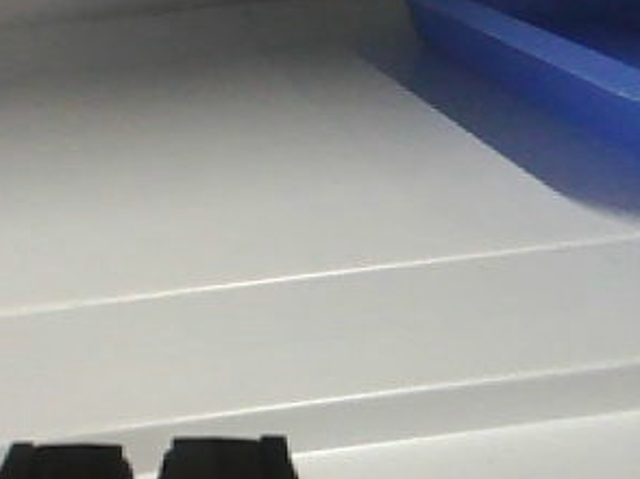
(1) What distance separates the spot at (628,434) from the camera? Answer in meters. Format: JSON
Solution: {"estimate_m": 0.208}
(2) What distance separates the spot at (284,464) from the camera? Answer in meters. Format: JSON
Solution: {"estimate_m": 0.110}
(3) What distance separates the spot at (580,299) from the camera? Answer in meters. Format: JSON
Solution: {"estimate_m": 0.243}
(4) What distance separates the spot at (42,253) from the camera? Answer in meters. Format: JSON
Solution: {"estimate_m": 0.273}
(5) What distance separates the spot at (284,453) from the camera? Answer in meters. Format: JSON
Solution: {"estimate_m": 0.113}
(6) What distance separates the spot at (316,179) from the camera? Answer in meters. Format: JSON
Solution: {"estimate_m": 0.315}
